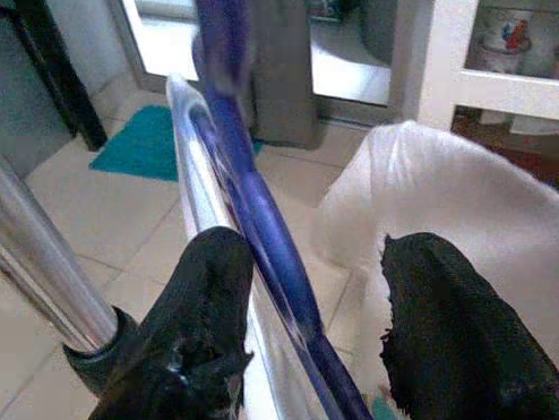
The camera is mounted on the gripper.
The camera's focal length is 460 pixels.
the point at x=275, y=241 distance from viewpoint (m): 0.10
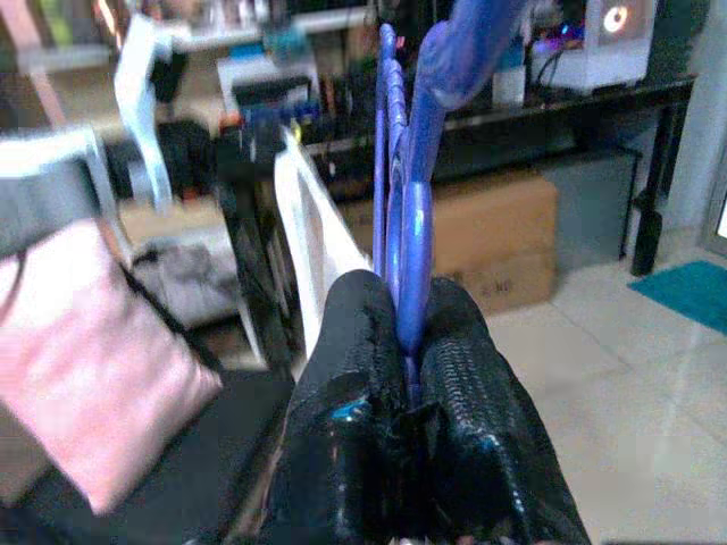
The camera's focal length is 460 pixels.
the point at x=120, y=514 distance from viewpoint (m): 0.68
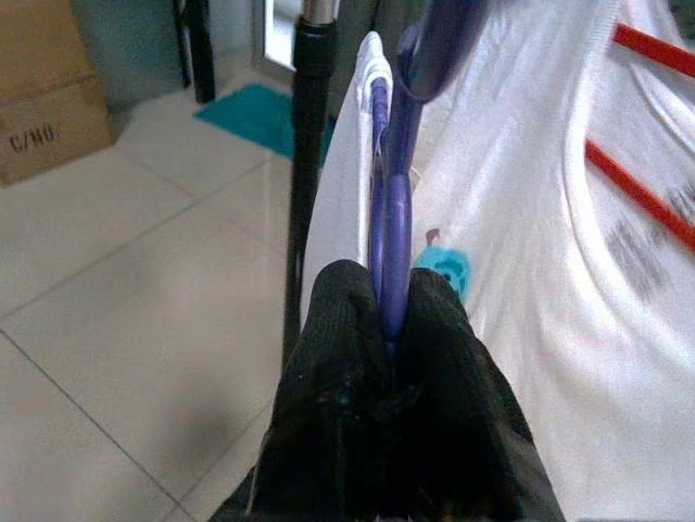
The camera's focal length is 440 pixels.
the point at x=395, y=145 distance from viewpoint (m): 0.08
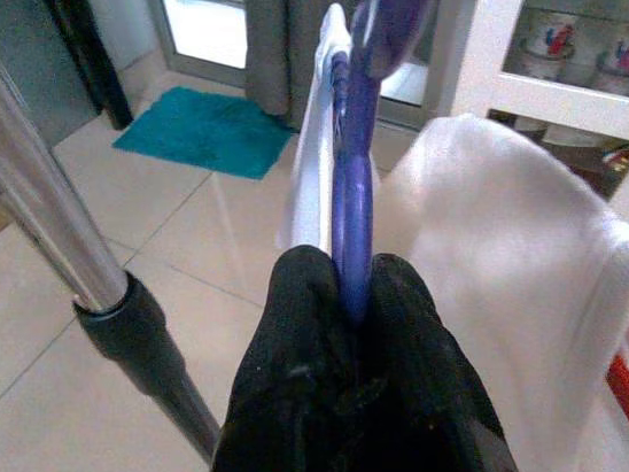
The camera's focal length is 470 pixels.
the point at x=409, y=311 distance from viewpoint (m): 0.07
